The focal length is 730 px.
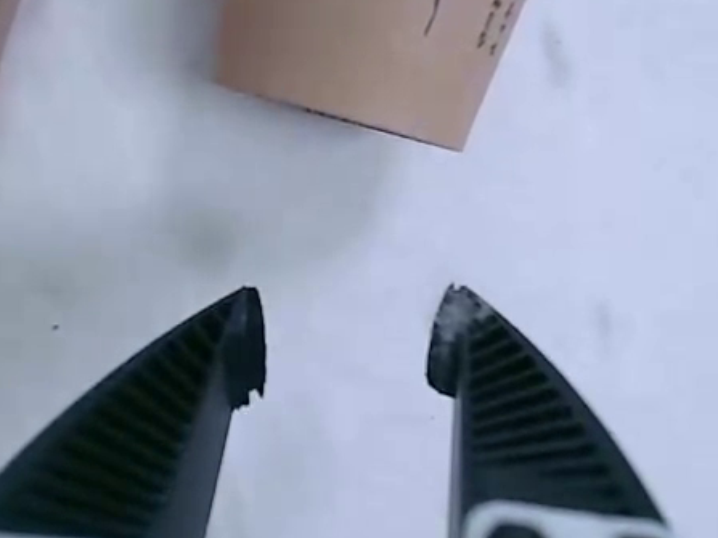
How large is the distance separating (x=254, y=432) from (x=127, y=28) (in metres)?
0.102

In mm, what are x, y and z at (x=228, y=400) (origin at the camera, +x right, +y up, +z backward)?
(-22, -22, -121)

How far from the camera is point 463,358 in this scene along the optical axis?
0.386 feet

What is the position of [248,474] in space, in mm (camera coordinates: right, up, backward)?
(-28, -51, -184)

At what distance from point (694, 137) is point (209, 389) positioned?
0.501ft

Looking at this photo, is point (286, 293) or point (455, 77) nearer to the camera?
point (455, 77)

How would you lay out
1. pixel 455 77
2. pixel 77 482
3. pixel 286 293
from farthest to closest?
pixel 286 293, pixel 455 77, pixel 77 482

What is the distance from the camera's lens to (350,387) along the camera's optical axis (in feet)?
0.614

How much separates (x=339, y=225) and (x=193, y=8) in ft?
0.205

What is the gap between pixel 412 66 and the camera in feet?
0.413

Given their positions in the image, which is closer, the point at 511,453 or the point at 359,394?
the point at 511,453

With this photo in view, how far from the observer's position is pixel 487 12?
0.421ft

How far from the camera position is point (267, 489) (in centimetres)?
18.6

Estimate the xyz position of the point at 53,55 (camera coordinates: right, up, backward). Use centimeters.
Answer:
(-7.0, 4.9, -16.0)

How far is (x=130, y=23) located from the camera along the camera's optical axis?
0.163 metres

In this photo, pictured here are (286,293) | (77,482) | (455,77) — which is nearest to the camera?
(77,482)

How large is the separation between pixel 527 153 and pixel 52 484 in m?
0.141

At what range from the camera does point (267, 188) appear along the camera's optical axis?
0.575ft

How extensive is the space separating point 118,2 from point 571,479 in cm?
13.7

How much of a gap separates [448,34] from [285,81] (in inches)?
1.17

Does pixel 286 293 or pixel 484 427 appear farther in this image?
pixel 286 293

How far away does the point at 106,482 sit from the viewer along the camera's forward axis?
0.298 ft

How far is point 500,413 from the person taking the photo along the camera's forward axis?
10.6 centimetres
